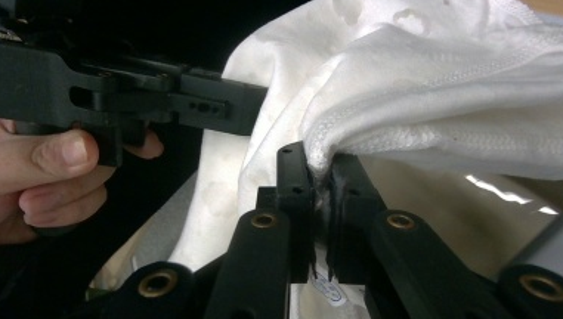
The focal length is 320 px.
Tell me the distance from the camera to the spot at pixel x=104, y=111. 12.2 cm.
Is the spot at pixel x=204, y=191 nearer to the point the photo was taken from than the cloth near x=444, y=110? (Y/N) N.
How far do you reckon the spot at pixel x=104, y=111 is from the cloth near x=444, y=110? 12.0 cm.
